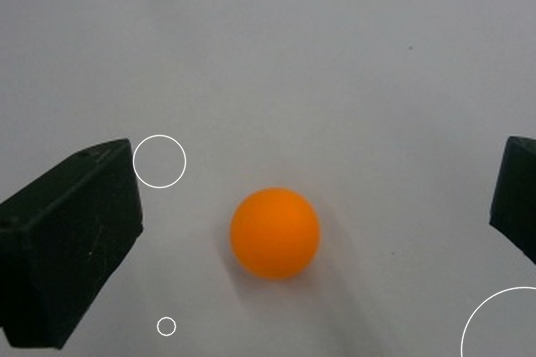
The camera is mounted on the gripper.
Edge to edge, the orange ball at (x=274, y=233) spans 3.9 cm.
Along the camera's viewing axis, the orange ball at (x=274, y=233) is 14.9 cm out.
